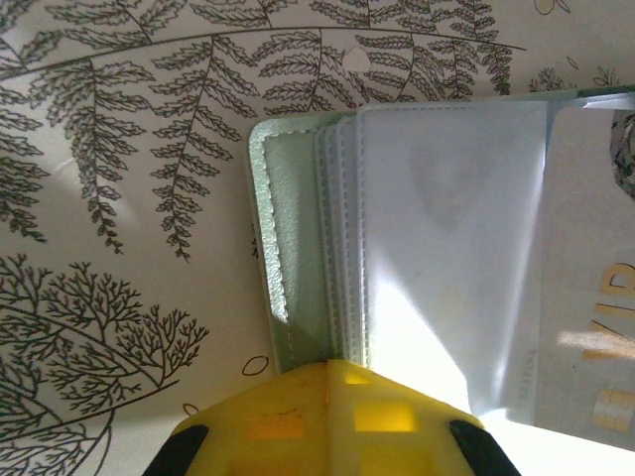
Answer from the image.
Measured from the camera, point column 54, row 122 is 7 cm away.
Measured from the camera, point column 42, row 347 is 7 cm away.
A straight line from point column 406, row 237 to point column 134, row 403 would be 7 cm long.
